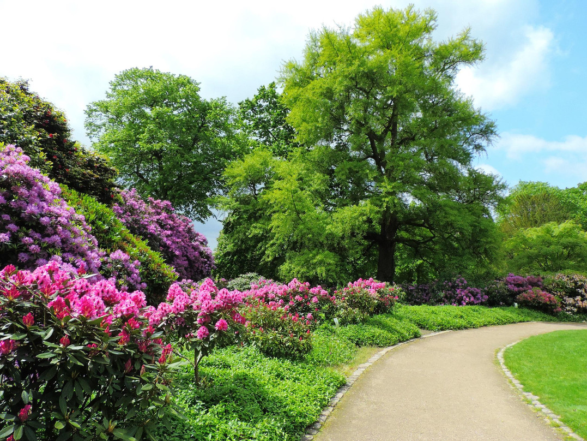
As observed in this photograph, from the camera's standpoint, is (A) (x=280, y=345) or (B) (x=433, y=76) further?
(B) (x=433, y=76)

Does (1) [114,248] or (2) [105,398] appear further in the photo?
(1) [114,248]

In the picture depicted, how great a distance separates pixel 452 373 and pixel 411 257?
39.1 feet

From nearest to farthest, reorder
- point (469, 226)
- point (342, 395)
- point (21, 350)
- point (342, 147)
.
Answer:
point (21, 350) < point (342, 395) < point (469, 226) < point (342, 147)

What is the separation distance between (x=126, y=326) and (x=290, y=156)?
640 inches

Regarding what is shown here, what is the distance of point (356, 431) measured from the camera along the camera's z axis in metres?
3.83

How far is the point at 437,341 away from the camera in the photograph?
28.0 ft

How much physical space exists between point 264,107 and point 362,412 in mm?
21618

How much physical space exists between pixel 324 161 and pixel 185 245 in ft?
25.7

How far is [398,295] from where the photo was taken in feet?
37.5

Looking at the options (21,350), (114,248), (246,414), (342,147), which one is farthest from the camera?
(342,147)

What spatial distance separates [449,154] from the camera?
49.7ft

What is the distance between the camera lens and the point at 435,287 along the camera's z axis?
15028 mm

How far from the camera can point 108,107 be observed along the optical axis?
70.2 feet

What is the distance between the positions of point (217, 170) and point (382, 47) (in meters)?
11.9

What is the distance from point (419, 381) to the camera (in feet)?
18.4

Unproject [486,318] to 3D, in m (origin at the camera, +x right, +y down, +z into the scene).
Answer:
(6.64, 3.37, 11.64)

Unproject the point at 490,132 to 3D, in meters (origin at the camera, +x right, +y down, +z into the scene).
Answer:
(9.58, -4.25, 16.43)

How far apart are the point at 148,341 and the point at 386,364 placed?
196 inches

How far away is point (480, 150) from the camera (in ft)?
55.0

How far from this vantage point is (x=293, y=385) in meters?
4.51

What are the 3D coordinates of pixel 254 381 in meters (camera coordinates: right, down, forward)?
(-0.49, 2.04, 4.28)

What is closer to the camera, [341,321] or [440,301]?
[341,321]
